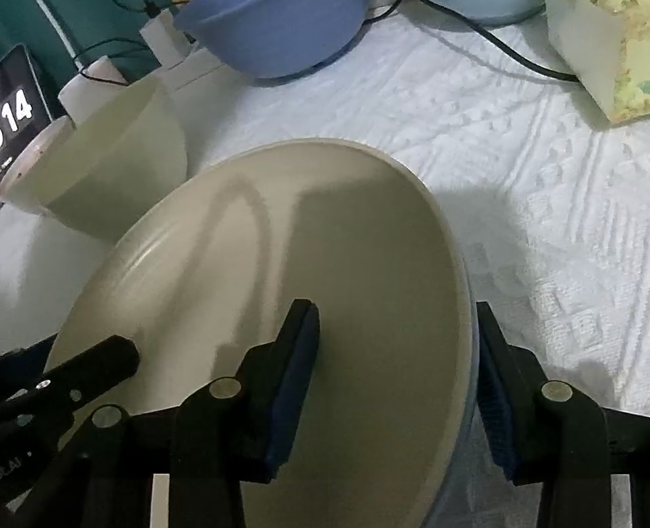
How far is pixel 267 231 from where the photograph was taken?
6.93 inches

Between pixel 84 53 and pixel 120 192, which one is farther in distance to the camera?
pixel 84 53

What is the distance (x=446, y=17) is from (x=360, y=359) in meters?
0.258

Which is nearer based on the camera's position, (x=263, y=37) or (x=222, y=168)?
(x=222, y=168)

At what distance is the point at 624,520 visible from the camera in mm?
73

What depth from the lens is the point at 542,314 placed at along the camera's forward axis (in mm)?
119

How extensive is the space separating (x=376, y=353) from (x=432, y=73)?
176mm

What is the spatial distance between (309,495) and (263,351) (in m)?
0.050

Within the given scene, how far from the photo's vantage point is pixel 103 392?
0.500ft

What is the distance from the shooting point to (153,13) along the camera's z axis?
1.198 feet

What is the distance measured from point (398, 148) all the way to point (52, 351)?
0.665ft

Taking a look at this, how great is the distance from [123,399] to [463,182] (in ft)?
0.583

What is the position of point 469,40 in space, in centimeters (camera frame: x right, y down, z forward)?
(9.0, -14.2, 22.5)

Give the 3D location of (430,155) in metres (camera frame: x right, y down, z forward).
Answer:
(0.048, -0.050, 0.183)

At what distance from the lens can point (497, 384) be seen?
0.081m

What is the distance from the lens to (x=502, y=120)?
6.83 inches

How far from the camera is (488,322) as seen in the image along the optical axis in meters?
0.100

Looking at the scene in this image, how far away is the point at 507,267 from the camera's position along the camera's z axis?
0.440 ft

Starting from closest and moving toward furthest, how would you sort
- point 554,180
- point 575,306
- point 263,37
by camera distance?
1. point 575,306
2. point 554,180
3. point 263,37

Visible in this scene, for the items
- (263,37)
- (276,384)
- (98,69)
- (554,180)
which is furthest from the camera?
(98,69)

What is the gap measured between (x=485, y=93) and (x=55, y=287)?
0.330 m

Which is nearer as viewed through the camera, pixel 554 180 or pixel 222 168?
pixel 554 180

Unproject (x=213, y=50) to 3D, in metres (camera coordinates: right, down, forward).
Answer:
(-0.086, -0.148, 0.262)
